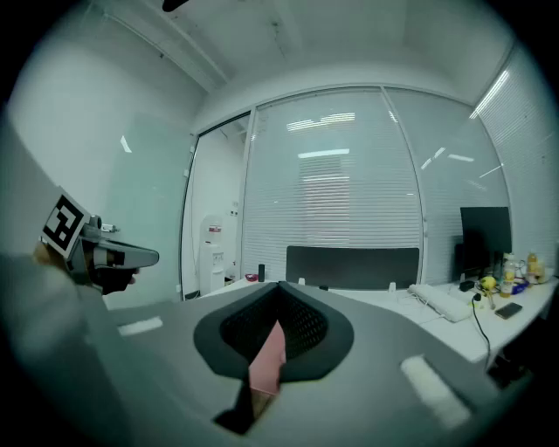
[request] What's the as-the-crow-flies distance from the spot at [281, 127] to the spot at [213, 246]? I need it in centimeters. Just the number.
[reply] 176
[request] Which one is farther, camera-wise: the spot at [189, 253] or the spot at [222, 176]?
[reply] spot at [222, 176]
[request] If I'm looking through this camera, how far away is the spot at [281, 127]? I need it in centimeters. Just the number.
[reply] 98
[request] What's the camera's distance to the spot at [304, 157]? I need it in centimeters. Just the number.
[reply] 87
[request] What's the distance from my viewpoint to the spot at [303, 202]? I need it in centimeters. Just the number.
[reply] 84
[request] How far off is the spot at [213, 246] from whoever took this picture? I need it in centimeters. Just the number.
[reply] 182
